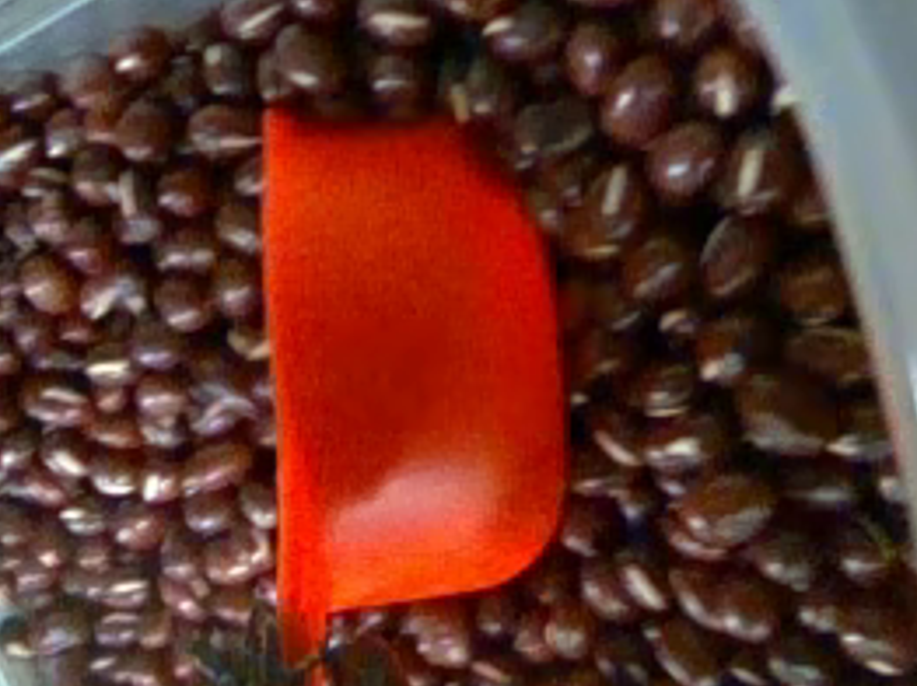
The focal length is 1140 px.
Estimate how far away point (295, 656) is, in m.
0.087
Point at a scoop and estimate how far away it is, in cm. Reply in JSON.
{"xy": [407, 271], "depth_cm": 10.3}
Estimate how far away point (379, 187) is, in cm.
10.6
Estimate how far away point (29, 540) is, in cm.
15.7
